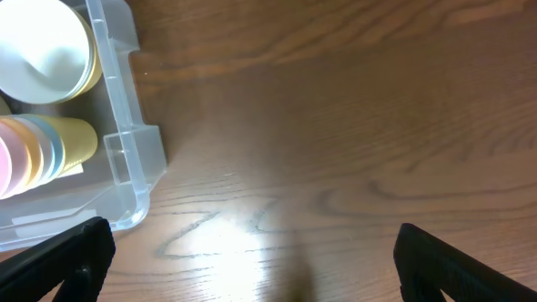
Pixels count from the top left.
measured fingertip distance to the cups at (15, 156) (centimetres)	25.0
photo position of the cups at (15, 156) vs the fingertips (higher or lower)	higher
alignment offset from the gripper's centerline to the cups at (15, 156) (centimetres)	19.8 to the left and 4.7 down
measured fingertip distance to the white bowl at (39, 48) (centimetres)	38.1
